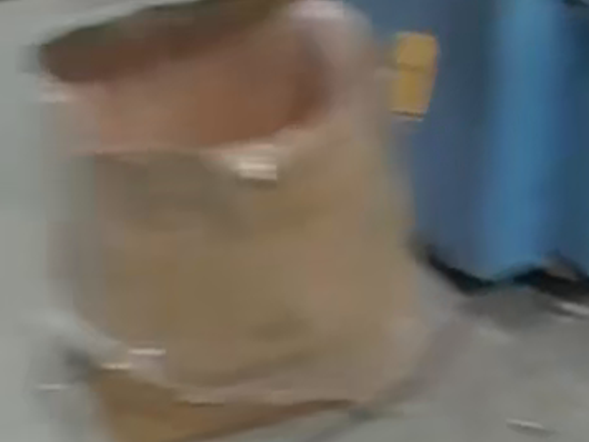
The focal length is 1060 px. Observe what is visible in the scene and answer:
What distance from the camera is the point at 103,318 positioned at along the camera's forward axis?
1.828 m

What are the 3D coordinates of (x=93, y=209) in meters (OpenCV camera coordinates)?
(-0.339, -0.020, 1.773)

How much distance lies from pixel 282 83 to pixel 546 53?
1.647 feet

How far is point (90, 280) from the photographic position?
1830mm

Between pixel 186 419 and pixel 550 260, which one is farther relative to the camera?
pixel 550 260

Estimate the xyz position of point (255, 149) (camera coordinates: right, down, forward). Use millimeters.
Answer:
(-63, -113, 1690)

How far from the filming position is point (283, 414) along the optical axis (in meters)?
1.798

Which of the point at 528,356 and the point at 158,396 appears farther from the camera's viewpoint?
the point at 528,356

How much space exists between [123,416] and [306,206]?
523mm

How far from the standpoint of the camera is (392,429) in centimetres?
185.8

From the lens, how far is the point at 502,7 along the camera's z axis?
77.97 inches

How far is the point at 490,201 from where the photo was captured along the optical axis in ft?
7.074

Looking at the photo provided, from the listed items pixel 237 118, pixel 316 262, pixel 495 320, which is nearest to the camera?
pixel 316 262

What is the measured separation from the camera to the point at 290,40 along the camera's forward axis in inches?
81.21

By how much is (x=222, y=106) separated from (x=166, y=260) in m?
0.405

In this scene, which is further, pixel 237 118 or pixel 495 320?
pixel 495 320

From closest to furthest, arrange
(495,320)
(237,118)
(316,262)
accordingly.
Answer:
(316,262), (237,118), (495,320)

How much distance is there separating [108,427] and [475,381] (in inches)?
30.35

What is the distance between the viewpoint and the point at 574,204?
2.091m

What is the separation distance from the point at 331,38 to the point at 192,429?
730 mm

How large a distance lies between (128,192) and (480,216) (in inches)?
31.42

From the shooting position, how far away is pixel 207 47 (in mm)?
2007

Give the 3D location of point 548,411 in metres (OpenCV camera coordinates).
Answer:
(0.559, 0.420, 2.384)
